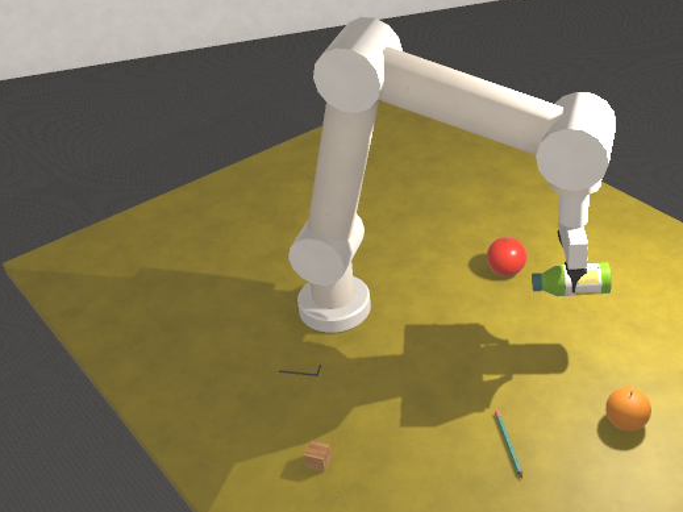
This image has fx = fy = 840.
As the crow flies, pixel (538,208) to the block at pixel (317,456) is 0.78 metres.
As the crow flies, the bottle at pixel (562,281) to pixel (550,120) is 0.28 metres.
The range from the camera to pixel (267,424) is 1.36 metres.
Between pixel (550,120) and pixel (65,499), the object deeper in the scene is pixel (65,499).
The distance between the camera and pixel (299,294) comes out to 1.55 metres.
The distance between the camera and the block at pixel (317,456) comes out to 1.26 metres.
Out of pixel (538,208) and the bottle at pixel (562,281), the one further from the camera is pixel (538,208).
